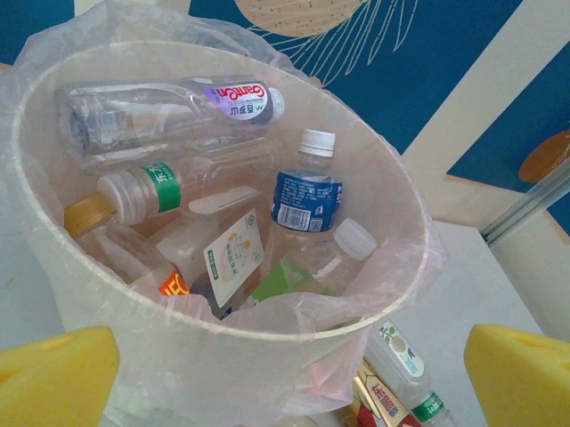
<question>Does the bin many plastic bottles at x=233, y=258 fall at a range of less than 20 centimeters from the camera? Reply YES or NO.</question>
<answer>NO</answer>
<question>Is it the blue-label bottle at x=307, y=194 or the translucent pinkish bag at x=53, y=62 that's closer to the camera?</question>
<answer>the translucent pinkish bag</answer>
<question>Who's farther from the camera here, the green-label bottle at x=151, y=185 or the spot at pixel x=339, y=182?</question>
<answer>the spot at pixel x=339, y=182</answer>
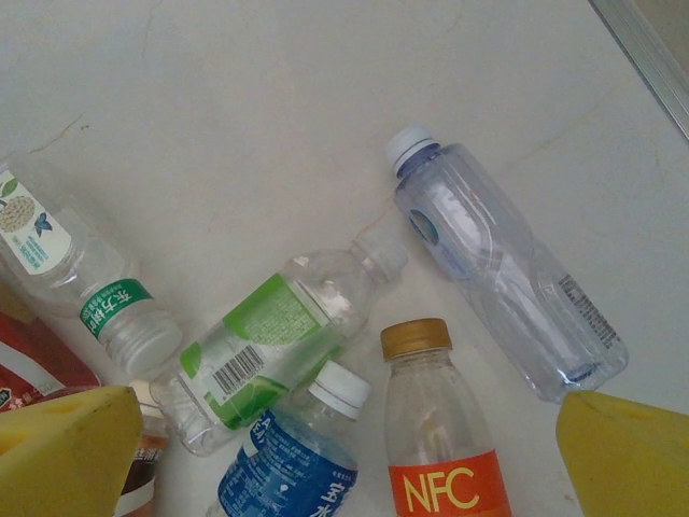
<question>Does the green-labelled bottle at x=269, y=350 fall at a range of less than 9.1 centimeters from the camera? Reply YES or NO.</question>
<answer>NO</answer>
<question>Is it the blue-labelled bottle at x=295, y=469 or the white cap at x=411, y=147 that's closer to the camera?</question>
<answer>the blue-labelled bottle</answer>
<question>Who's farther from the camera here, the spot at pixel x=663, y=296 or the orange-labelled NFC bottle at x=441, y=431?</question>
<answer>the spot at pixel x=663, y=296</answer>
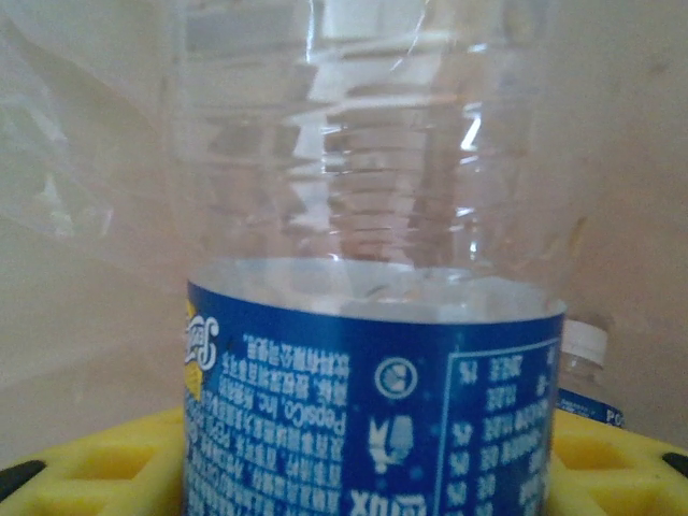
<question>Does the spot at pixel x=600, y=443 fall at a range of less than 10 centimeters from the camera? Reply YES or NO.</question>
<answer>YES</answer>
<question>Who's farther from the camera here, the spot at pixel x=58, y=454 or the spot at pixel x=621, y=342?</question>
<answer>the spot at pixel x=621, y=342</answer>
